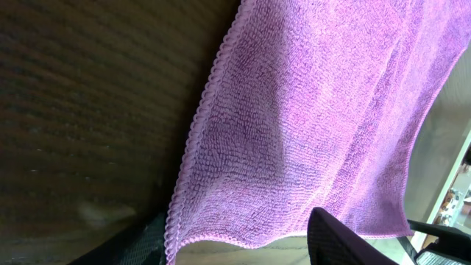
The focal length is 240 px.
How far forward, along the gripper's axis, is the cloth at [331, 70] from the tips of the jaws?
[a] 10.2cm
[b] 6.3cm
[b] 6.3cm
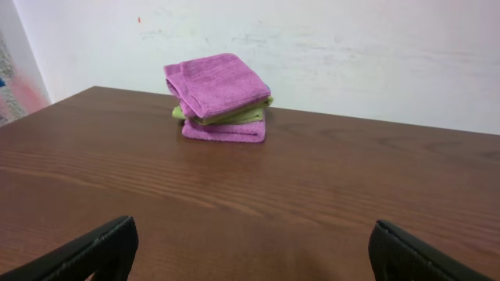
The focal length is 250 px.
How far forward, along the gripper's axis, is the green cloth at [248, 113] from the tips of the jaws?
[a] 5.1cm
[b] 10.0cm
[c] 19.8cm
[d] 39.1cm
[d] 39.1cm
